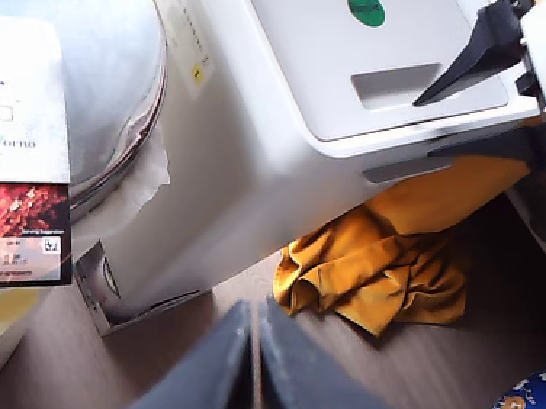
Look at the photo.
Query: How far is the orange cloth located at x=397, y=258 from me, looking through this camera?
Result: I'd estimate 131.4 centimeters.
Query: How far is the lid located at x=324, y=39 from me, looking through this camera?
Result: I'd estimate 49.4 centimeters.
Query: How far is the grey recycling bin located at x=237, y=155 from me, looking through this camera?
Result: I'd estimate 50.1 centimeters.
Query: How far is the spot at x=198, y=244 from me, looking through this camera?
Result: I'd estimate 62.8 centimeters.
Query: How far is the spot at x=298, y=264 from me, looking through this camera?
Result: I'd estimate 119.4 centimeters.
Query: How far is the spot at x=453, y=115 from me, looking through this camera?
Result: I'd estimate 52.0 centimeters.
